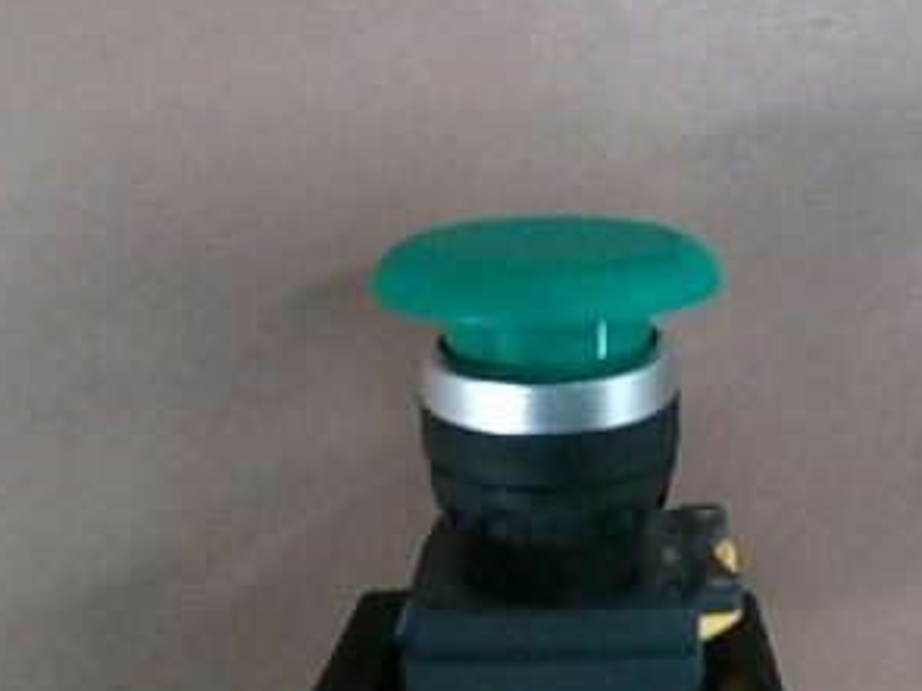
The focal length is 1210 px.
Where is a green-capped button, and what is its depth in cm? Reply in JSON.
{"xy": [539, 295], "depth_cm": 12.1}
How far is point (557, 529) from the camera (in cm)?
12.6
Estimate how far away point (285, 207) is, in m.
0.19
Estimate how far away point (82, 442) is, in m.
0.19
